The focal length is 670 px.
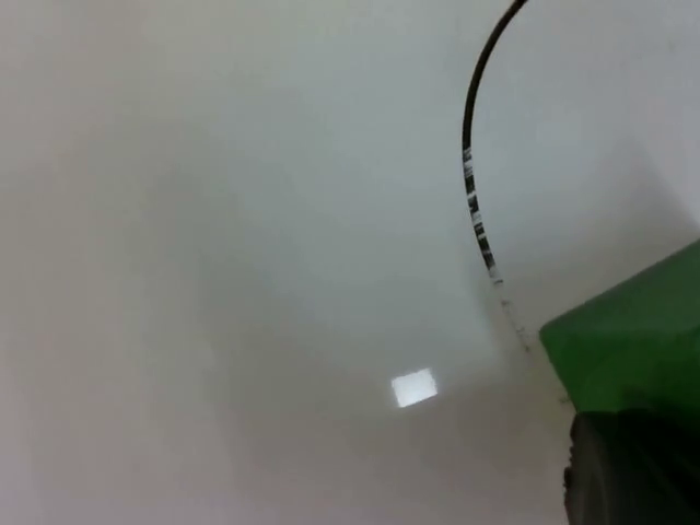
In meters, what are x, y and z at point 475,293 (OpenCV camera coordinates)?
(0.028, 0.004, 0.152)

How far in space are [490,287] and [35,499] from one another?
103 millimetres

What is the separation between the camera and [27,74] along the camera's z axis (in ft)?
0.458

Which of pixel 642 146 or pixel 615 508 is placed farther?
pixel 642 146

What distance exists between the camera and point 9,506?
129 millimetres

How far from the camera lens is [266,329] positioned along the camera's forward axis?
14.2 centimetres

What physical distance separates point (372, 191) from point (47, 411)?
8.1 cm

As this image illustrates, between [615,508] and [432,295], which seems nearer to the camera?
[615,508]

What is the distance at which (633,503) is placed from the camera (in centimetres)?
8.6

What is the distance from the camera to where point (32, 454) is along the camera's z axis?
13.1cm

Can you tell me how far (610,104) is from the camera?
16.4 centimetres

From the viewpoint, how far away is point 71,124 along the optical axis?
140 mm

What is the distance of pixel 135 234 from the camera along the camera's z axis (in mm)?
140

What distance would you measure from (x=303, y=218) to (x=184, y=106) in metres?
0.035

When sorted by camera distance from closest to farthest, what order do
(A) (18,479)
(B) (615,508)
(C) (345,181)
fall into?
(B) (615,508) < (A) (18,479) < (C) (345,181)

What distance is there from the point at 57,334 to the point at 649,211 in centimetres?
13.6

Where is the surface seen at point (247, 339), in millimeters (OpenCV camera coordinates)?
(-22, 14, 142)
